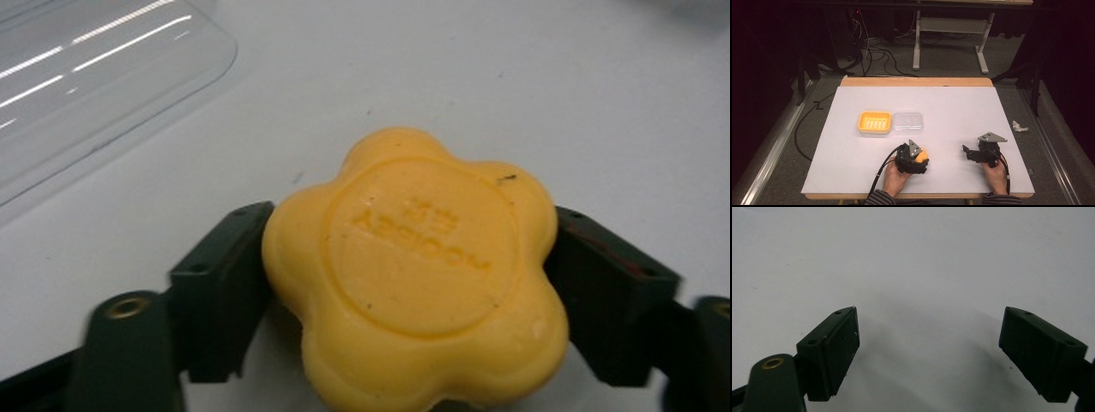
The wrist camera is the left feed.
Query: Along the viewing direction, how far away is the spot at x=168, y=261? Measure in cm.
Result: 12.5 centimeters
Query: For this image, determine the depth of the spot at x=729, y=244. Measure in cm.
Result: 14.2 centimeters
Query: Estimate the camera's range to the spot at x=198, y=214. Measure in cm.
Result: 14.0 centimeters
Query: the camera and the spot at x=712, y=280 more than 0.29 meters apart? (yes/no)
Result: No
